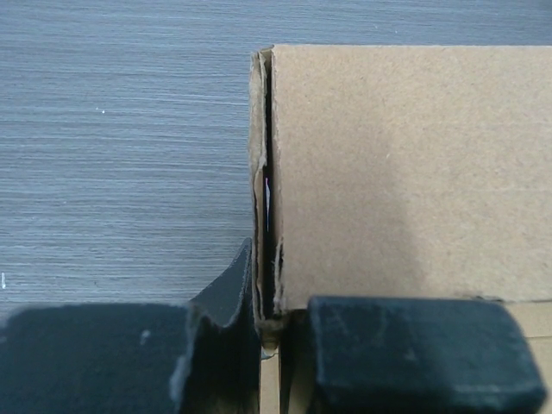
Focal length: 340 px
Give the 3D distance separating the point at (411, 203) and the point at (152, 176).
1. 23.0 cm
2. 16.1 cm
1

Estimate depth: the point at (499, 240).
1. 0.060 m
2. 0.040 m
1

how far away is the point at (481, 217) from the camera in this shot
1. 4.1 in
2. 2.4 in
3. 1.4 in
2

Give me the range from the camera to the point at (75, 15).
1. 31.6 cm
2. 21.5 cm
1

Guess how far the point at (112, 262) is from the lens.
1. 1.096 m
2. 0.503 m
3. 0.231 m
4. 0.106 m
3

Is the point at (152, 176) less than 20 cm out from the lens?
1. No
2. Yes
1

